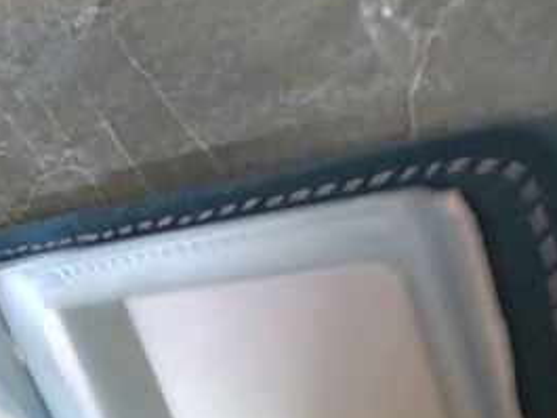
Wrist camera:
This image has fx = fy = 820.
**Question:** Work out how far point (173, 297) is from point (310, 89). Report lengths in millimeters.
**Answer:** 28 mm

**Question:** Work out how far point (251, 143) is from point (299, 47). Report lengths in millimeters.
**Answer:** 12 mm

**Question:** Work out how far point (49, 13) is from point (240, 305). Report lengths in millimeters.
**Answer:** 40 mm

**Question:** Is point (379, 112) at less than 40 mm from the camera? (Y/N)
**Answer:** N

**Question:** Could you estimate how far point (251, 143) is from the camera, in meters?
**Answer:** 0.087 m

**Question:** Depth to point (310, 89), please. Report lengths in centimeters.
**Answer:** 8.1 cm

